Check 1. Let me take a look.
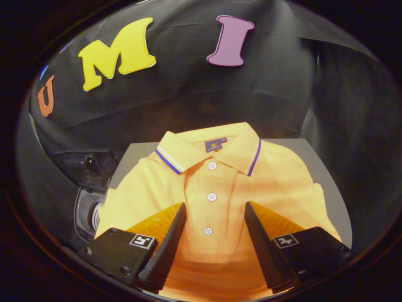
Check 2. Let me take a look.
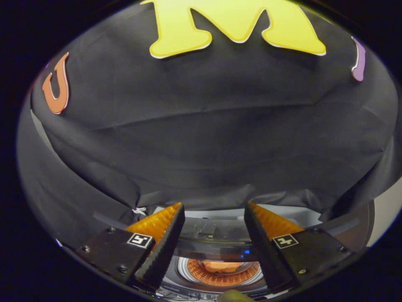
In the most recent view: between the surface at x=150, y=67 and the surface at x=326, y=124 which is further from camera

The surface at x=326, y=124 is deeper.

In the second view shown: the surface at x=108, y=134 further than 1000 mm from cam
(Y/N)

N

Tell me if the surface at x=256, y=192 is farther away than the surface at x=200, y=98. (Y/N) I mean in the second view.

Y

